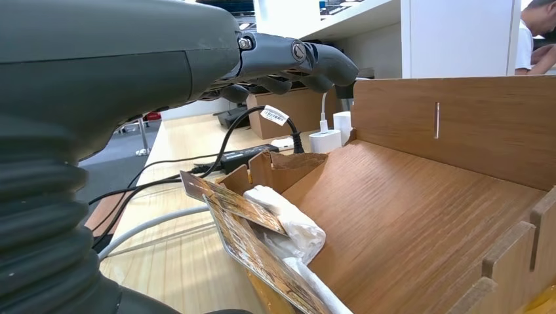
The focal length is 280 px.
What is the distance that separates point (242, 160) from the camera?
510 mm
